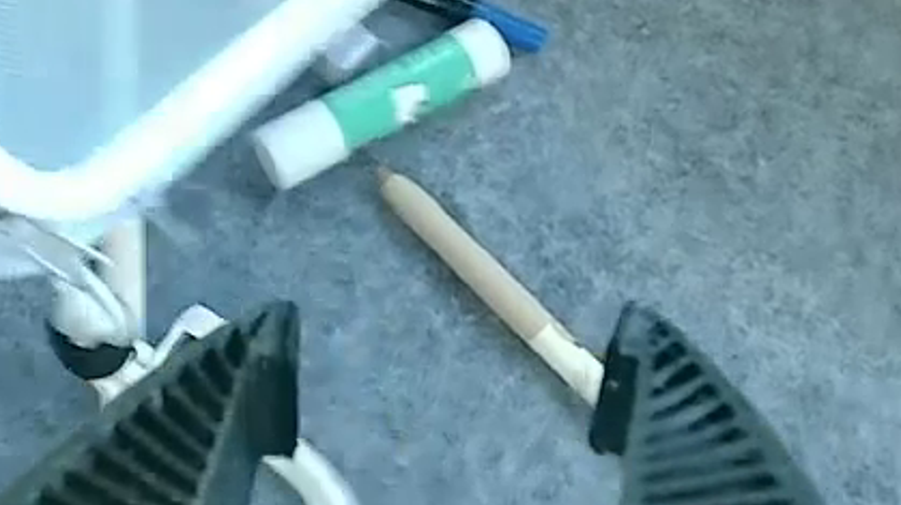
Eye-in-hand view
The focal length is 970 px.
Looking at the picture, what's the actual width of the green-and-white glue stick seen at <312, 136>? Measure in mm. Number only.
19
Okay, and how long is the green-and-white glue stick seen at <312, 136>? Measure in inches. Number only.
3.4
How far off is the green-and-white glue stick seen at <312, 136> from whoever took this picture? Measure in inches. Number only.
11.2
